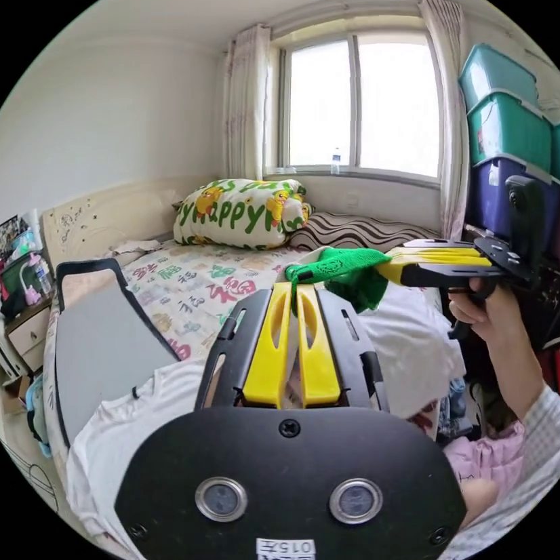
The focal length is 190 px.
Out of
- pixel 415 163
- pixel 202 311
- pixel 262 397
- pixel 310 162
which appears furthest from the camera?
pixel 310 162

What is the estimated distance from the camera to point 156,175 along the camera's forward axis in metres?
1.531

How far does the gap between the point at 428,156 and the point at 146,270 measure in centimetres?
213.4

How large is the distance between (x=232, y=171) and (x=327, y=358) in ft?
6.880

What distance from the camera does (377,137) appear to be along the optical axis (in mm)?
1125

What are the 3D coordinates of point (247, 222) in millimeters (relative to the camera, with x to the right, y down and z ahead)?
(-212, -367, 1174)

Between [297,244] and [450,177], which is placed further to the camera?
[297,244]

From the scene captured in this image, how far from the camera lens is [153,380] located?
40.4cm

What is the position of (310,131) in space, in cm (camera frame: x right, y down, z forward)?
(25.4, -137.7, 144.2)

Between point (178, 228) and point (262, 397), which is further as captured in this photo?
point (178, 228)

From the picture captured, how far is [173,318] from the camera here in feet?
2.168

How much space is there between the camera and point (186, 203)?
4.504ft

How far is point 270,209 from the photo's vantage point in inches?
44.01

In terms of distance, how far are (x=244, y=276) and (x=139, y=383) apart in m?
0.659

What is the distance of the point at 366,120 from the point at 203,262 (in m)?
1.646

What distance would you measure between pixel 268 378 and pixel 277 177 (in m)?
1.743

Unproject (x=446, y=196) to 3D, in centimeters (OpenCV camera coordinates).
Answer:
(97.2, -50.0, 78.5)

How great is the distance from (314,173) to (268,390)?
163.7cm

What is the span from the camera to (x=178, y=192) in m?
1.739

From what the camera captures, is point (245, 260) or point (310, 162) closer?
point (245, 260)

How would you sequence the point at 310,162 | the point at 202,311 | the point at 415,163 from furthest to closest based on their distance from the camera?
the point at 310,162 → the point at 415,163 → the point at 202,311

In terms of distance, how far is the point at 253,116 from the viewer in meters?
1.337

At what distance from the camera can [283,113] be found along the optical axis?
147.5 cm
